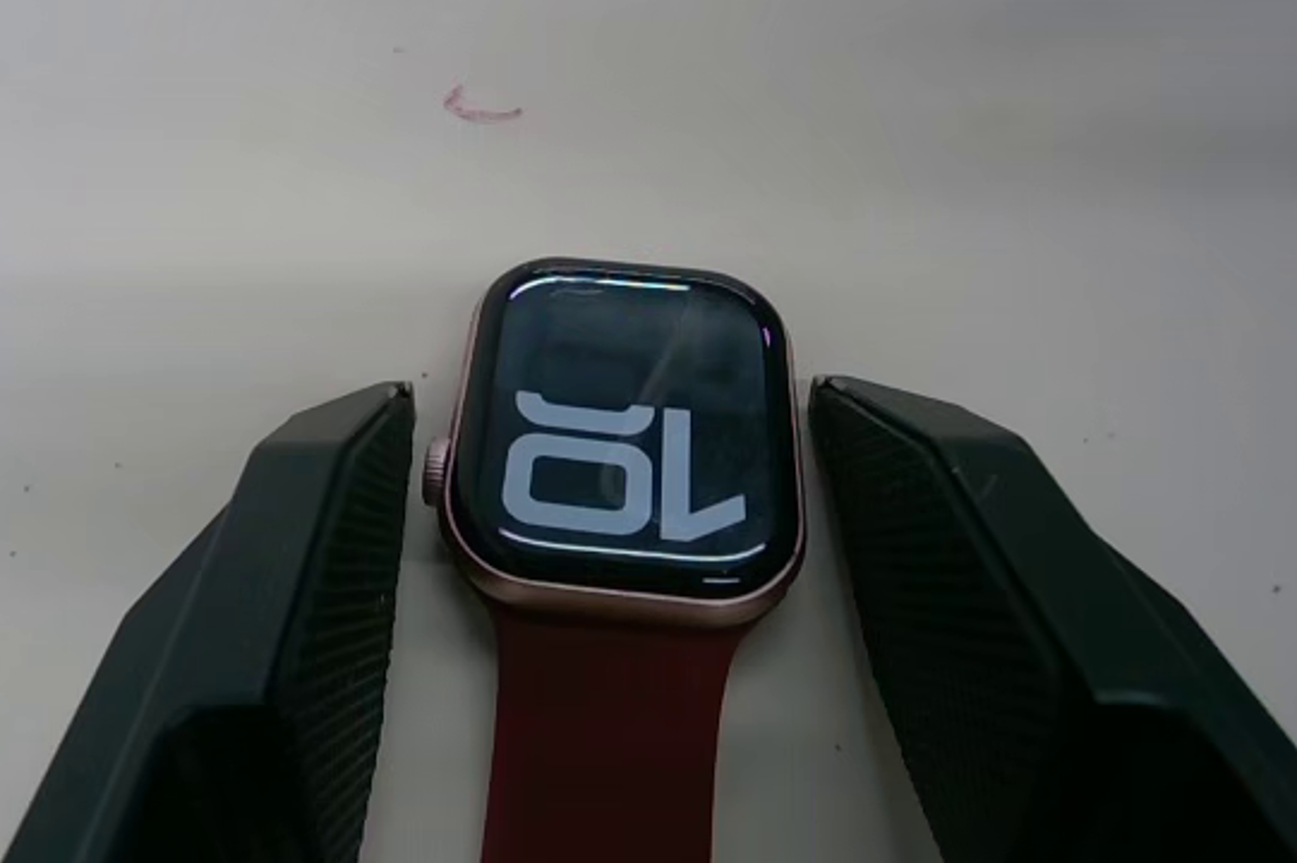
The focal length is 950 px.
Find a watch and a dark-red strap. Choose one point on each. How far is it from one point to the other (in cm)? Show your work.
Watch: at (612, 483), depth ≈ 9.0 cm
Dark-red strap: at (607, 710), depth ≈ 8.3 cm
Difference in the image plane ≈ 1.9 cm
Depth difference = 9.0 − 8.3 = 0.7 cm
Total distance = √(difference in the image plane² + depth difference²) = √(1.9² + 0.7²) = 2.0 cm
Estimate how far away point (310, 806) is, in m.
0.063
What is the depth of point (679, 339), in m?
0.098
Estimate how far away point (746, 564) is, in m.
0.086
